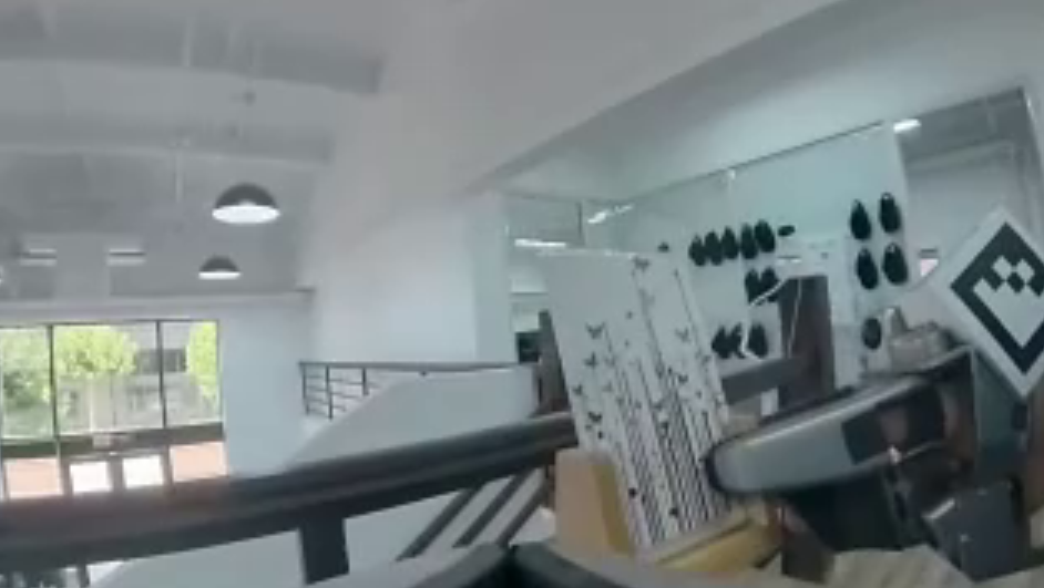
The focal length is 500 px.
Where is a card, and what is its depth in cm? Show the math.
Pixel: (636, 387)
Opposite edges: (610, 252), (683, 542)
Size in pixels = sqrt((683 - 610)^2 + (542 - 252)^2) = 299 px
Physical size: about 12.9 cm
Depth = focal length * physical size / size in pixels = 500 * 12.9 / 299 = 21.6 cm
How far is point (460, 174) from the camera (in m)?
3.426
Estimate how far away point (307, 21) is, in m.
3.650
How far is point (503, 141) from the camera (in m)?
3.023
